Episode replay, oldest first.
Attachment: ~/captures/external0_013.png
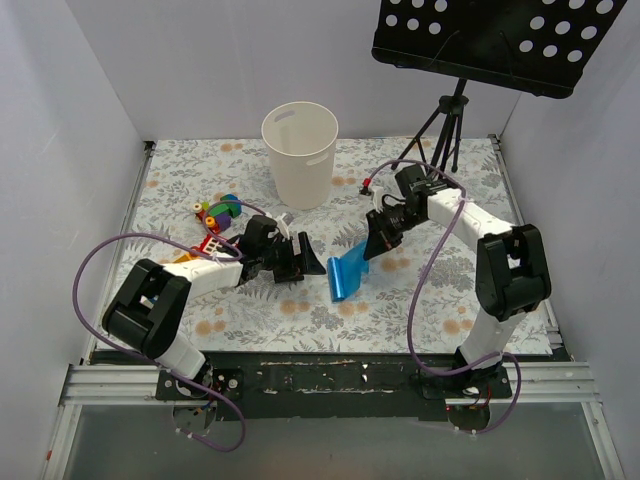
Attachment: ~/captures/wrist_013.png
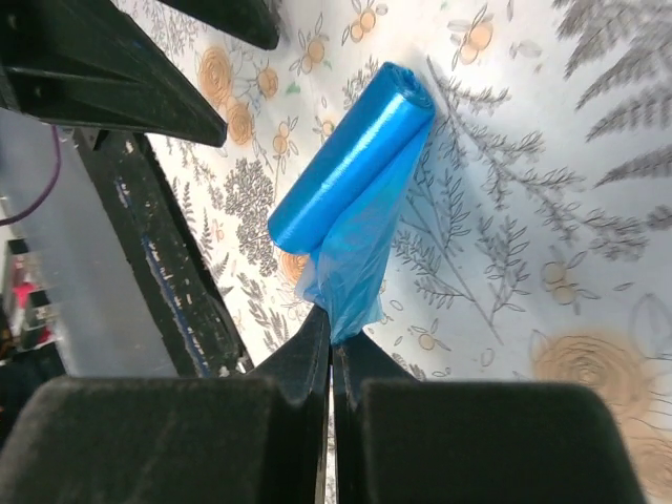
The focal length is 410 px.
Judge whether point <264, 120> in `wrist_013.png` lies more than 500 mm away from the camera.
no
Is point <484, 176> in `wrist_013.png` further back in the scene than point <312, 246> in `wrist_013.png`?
no
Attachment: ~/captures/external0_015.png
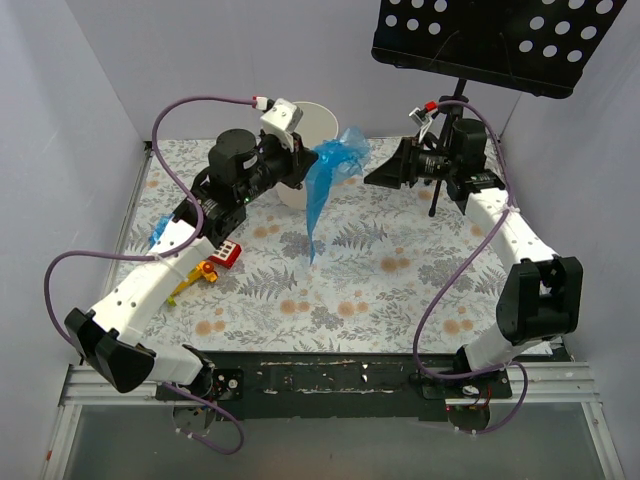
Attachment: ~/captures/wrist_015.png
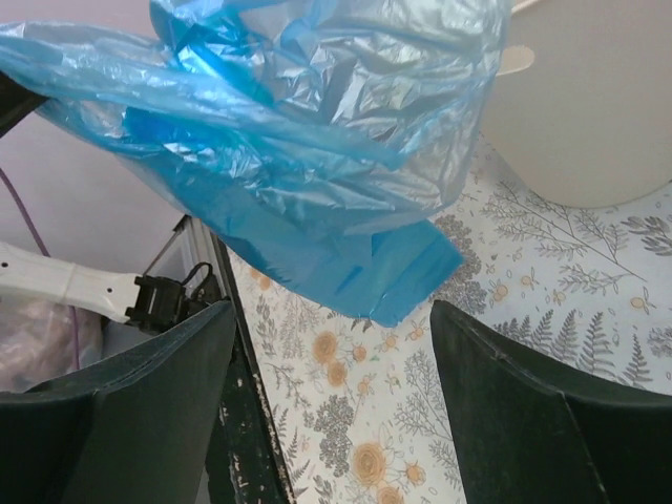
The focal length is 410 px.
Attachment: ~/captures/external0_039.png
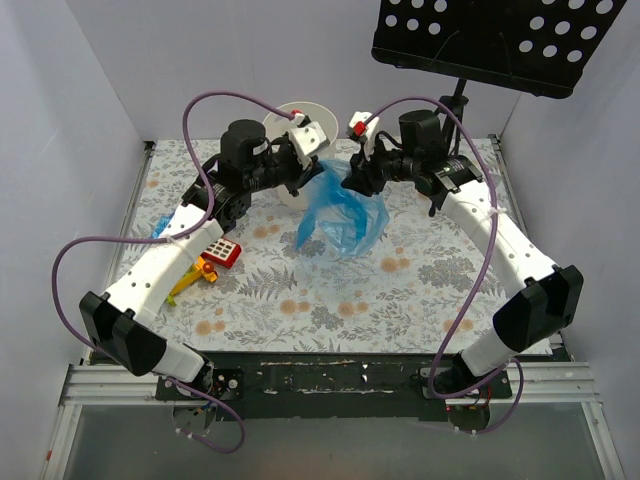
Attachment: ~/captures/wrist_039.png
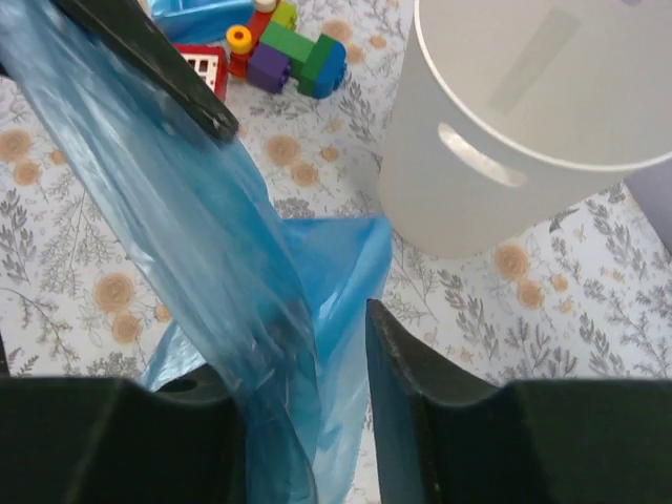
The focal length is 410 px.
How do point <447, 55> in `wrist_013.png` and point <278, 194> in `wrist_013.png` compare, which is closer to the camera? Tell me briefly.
Point <447, 55> in `wrist_013.png`, it seems.
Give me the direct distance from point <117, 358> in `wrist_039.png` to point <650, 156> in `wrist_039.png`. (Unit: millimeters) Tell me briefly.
Roughly 464 mm in a straight line.
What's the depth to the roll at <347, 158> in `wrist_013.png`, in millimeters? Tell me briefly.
192 mm.
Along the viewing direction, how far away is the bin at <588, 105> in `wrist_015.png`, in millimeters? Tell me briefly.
247 mm or so.
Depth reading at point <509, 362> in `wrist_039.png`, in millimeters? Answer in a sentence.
Point <509, 362> in `wrist_039.png` sits about 428 mm away.
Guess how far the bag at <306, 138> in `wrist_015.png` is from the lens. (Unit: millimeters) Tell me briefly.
Close to 150 mm.
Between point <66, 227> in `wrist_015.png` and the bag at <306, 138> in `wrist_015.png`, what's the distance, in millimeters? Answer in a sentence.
I get 860 mm.
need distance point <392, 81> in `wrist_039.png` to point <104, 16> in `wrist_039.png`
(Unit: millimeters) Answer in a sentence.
It comes to 481 mm.
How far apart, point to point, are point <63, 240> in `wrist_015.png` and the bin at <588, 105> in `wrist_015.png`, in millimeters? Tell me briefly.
Around 929 mm.
